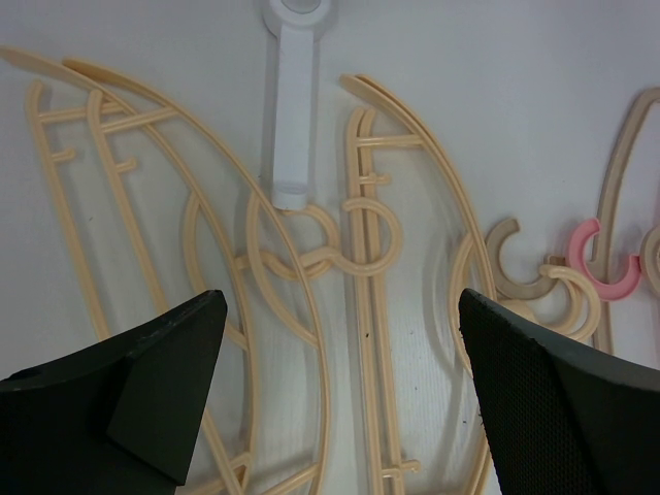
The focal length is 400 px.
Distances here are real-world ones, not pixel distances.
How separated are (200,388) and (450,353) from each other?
267 mm

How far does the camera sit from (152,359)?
0.310 feet

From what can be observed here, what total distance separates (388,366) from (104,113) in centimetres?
30.5

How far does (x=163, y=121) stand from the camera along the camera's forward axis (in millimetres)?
328

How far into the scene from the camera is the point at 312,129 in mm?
346

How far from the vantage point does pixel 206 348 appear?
0.13 meters

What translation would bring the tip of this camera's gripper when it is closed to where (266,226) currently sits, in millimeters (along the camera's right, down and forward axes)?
(-57, -37, 183)

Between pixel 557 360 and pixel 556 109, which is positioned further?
pixel 556 109

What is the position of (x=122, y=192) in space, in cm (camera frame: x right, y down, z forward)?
(-16.6, -4.4, 31.2)

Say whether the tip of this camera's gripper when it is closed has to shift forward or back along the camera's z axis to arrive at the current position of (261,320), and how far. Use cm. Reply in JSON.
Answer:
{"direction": "forward", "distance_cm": 17.5}

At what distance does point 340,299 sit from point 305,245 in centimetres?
5.4

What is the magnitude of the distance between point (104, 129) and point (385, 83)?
0.792 feet

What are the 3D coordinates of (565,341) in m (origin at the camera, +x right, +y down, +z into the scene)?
(0.054, 0.022, 0.094)

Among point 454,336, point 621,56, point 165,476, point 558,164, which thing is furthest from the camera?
point 621,56

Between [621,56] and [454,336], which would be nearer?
[454,336]

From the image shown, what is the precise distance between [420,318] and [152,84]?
300mm

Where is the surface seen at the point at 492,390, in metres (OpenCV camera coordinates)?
(0.046, 0.042, 0.117)

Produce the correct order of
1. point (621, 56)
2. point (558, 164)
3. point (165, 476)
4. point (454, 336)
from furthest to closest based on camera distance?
point (621, 56)
point (558, 164)
point (454, 336)
point (165, 476)

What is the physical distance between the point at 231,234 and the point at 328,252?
8.0 cm

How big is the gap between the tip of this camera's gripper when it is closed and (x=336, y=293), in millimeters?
189

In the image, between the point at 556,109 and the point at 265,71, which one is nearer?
the point at 265,71

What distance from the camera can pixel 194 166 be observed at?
1.082ft

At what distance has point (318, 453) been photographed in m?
0.32

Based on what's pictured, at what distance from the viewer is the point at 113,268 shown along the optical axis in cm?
31.0

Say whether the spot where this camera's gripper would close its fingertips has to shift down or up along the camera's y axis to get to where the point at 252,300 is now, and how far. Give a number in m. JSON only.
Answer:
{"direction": "down", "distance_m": 0.023}

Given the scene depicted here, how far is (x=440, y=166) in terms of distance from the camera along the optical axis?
1.182 feet

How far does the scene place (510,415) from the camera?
0.341 feet
